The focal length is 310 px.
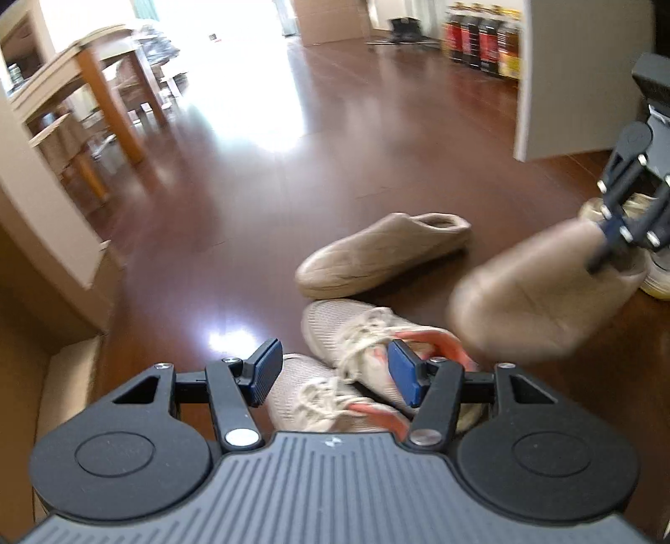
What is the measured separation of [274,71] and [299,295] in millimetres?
1900

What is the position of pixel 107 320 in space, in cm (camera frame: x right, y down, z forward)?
(-49.0, 9.3, 52.6)

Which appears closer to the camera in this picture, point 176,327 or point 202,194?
point 176,327

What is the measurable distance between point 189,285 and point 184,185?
17.78 inches

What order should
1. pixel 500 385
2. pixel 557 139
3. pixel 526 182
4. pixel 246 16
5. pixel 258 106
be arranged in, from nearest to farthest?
pixel 500 385 < pixel 557 139 < pixel 526 182 < pixel 258 106 < pixel 246 16

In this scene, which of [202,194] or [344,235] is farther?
[202,194]

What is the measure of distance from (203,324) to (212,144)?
81.1cm

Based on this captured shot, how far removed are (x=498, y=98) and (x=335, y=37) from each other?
2163 mm

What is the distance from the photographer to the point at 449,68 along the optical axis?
1.210m

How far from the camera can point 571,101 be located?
1.135 ft

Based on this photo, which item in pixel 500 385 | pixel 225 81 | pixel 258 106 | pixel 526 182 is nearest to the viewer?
pixel 500 385

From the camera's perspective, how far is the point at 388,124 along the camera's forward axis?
83.2 centimetres

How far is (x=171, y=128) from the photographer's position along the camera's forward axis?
4.526 ft

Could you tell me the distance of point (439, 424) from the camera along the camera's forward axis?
0.214ft

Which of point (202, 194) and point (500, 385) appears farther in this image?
point (202, 194)

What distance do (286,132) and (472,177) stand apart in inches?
24.11

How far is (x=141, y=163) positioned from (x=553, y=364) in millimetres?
1537

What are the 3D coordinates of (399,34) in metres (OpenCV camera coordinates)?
(0.375, -1.492, 1.478)

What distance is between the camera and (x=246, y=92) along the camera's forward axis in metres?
1.487

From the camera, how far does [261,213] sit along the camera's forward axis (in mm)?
651

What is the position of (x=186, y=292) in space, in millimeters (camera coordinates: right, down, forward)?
(-286, 30, 541)

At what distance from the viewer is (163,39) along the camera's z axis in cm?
174.7

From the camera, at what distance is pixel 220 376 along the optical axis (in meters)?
0.089
